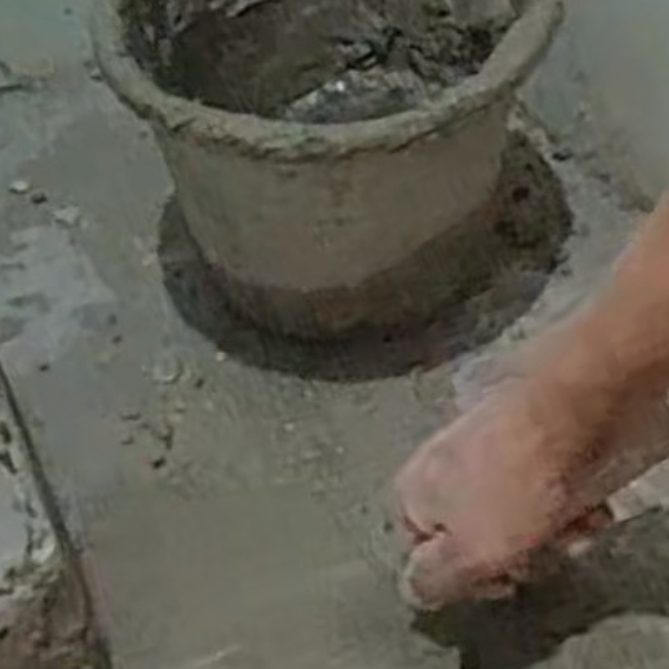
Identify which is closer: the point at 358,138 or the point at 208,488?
the point at 358,138

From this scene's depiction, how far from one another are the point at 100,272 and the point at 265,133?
0.286 m

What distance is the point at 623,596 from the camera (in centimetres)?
58.9

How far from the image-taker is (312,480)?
0.668 meters

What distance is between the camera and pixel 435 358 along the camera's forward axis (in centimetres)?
73.4

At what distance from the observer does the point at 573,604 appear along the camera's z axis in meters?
0.588

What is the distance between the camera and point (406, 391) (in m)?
0.718

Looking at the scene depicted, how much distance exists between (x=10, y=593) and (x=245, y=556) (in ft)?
0.538

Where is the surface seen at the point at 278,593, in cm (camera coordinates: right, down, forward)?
(-2.9, 13.2, 61.1)

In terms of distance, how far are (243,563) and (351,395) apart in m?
0.137

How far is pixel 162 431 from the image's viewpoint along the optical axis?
0.702 metres

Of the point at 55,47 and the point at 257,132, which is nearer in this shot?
the point at 257,132

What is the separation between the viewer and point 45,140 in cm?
95.5

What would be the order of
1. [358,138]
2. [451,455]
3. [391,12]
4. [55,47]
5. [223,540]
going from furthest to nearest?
1. [55,47]
2. [391,12]
3. [223,540]
4. [358,138]
5. [451,455]

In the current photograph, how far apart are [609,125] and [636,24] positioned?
0.245 ft

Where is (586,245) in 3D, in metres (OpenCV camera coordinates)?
(0.165, -0.059, 0.776)

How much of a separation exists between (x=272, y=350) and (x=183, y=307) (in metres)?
0.077

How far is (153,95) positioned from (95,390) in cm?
21.4

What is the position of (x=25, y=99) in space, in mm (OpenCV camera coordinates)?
(-262, -200, 986)

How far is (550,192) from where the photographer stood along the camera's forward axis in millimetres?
837

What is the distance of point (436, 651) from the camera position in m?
0.557

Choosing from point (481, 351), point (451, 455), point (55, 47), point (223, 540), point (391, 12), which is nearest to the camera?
point (451, 455)

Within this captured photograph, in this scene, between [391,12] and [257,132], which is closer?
[257,132]
